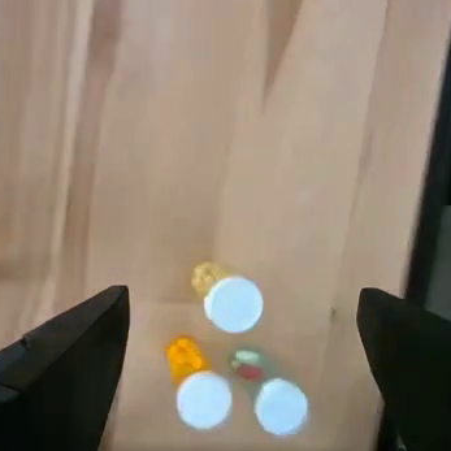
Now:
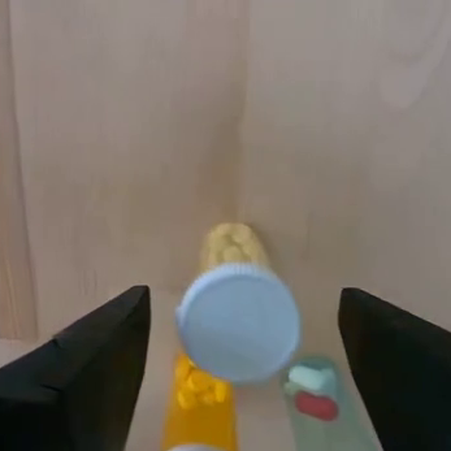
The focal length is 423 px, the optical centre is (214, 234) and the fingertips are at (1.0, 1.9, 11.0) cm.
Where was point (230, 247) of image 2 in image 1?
[207, 275]
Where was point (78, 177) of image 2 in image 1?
[123, 229]
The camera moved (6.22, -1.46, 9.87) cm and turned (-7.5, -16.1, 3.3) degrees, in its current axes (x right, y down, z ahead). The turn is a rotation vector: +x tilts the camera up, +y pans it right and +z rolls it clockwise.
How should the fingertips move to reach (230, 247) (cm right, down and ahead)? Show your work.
In image 1: (207, 275)
Lens distortion: small
Without the rotation = (207, 275) rotated by (7.5, 16.1, -3.3) degrees = (329, 216)
Parallax in x = 329 - 230 = 99 px
Pixels from centre = 329 - 214 = 115 px
Depth = (focal length · move right - pixels from centre · move ahead) / parallax = (423 · 6.22 - 115 · 9.87) / 99 = (2631.06 - 1135.05) / 99 = 1496.01 / 99 = 15.1 cm
Right of the camera = (x - centre x) · depth / focal length = (230 - 214) · 15.1 / 423 = 0.6 cm
Down from the camera = (y - centre y) · depth / focal length = (247 - 234) · 15.1 / 423 = 0.5 cm
From the fingertips = (right, down, depth) - fingertips = (0.6, 0.5, 15.1) - (1.0, 1.9, 11.0) = (-0.4, -1.4, 4.1) cm
Between the fingers? no
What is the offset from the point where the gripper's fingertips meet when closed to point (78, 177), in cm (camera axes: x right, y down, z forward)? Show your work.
In image 1: (123, 229)
Lens distortion: small
Without the rotation = (123, 229) rotated by (7.5, 16.1, -3.3) degrees = (241, 175)
Parallax in x = 241 - 78 = 163 px
Pixels from centre = 241 - 214 = 27 px
Depth = (focal length · move right - pixels from centre · move ahead) / parallax = (423 · 6.22 - 27 · 9.87) / 163 = (2631.06 - 266.49) / 163 = 2364.57 / 163 = 14.5 cm
Right of the camera = (x - centre x) · depth / focal length = (78 - 214) · 14.5 / 423 = -4.7 cm
Down from the camera = (y - centre y) · depth / focal length = (177 - 234) · 14.5 / 423 = -2.0 cm
From the fingertips = (right, down, depth) - fingertips = (-4.7, -2.0, 14.5) - (1.0, 1.9, 11.0) = (-5.7, -3.9, 3.5) cm
Between the fingers? no
